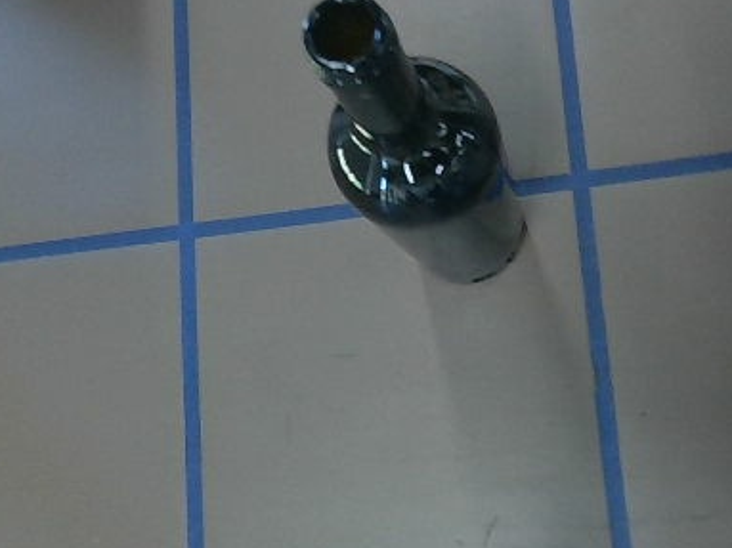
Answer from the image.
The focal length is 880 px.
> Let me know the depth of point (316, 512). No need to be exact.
About 50 cm
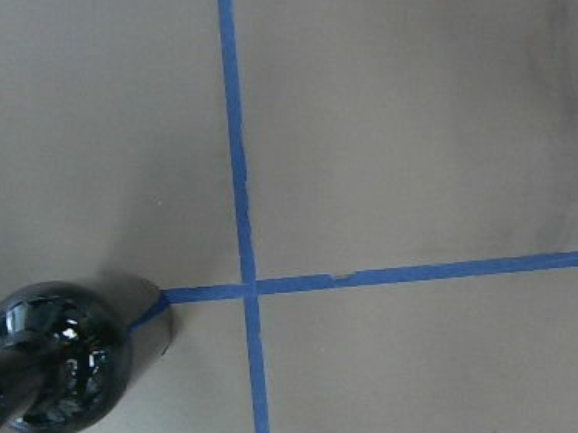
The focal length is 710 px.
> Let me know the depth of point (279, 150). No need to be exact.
About 48 cm
